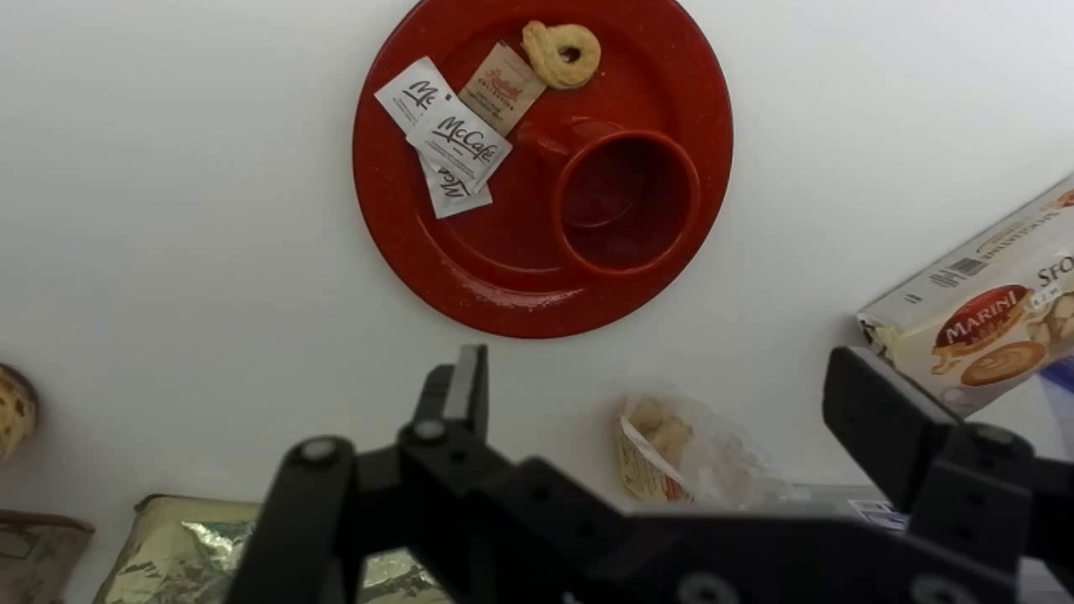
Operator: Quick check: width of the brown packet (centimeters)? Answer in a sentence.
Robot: Side to side, the width of the brown packet is about 4 centimeters.
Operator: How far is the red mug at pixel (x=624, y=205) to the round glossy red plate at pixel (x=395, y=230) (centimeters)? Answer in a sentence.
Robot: As the crow flies, the red mug to the round glossy red plate is 17 centimeters.
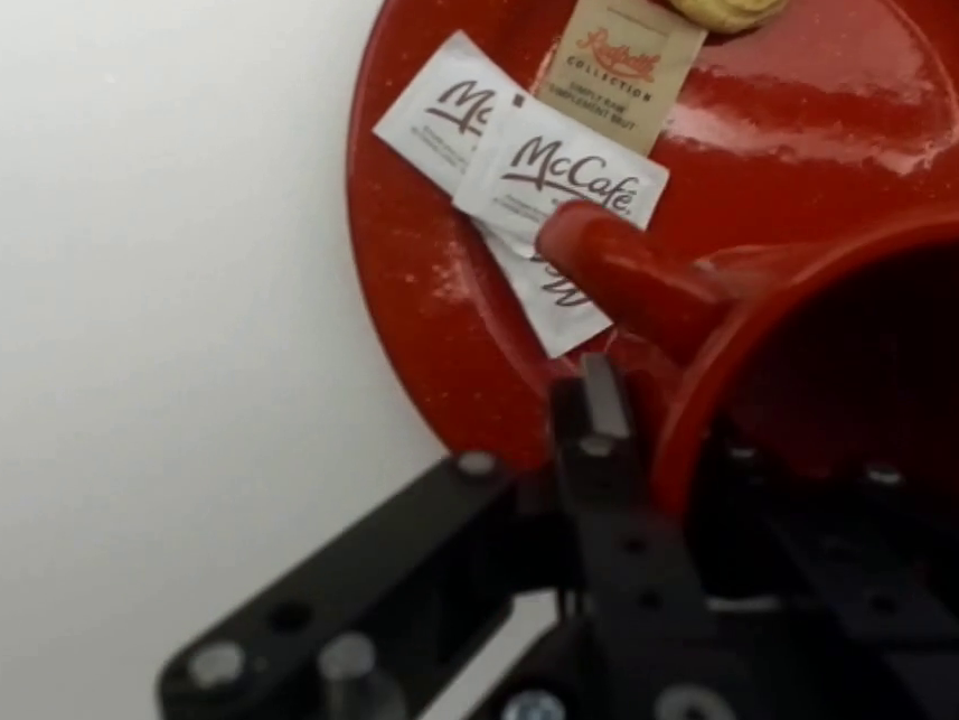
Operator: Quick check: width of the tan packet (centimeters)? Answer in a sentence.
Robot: Side to side, the width of the tan packet is about 4 centimeters.
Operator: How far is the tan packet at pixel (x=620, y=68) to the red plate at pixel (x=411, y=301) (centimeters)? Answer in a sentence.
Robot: As the crow flies, the tan packet to the red plate is 10 centimeters.
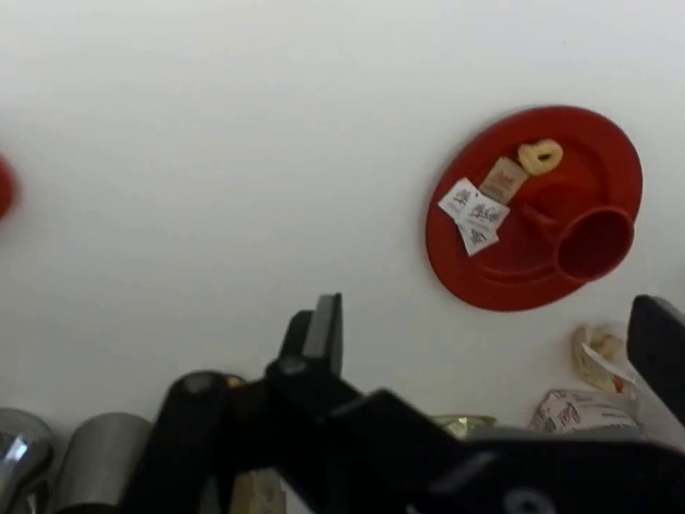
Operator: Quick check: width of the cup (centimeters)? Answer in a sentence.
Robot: Side to side, the width of the cup is about 8 centimeters.
